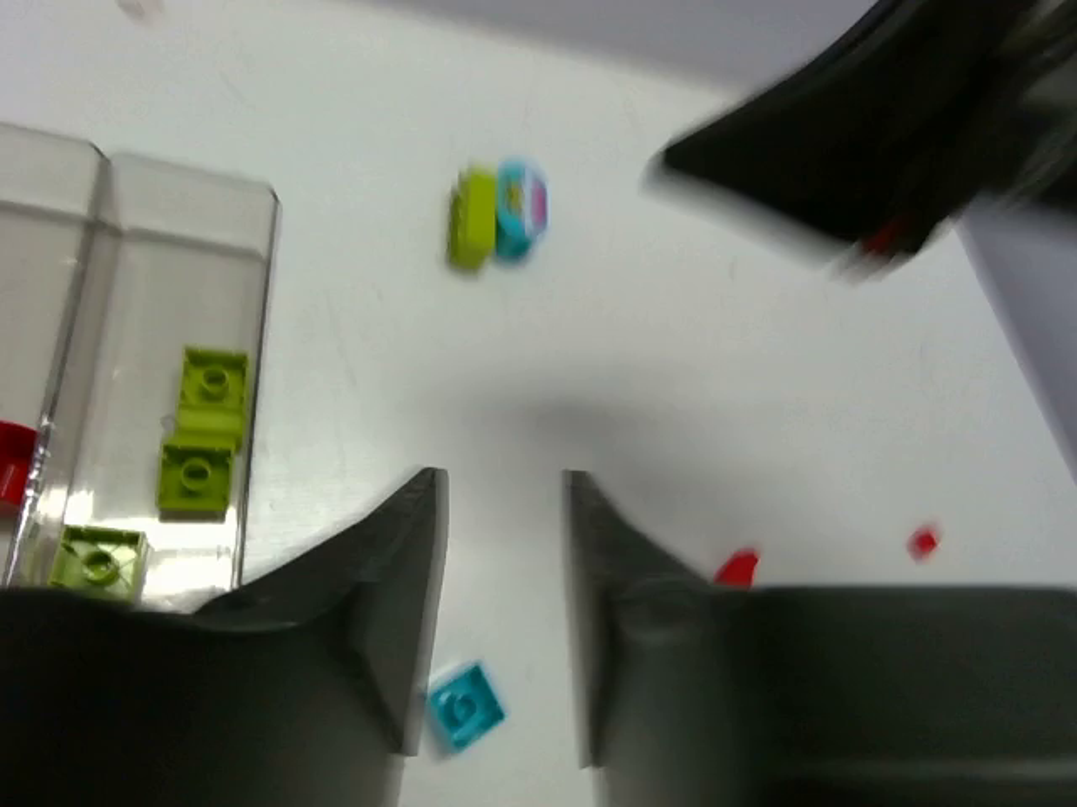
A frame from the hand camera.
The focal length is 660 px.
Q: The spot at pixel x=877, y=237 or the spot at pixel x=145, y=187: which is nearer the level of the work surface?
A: spot at pixel x=145, y=187
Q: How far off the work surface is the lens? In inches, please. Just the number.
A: 14.3
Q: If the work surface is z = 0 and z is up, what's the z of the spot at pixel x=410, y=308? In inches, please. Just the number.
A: 0.0
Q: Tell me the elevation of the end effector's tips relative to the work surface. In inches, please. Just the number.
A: 9.0
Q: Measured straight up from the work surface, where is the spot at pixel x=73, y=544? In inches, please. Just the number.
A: 0.8
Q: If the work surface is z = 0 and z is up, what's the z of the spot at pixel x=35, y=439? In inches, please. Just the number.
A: 1.5
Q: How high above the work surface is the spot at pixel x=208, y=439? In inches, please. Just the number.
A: 0.9
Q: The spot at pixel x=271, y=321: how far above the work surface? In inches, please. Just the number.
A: 0.0
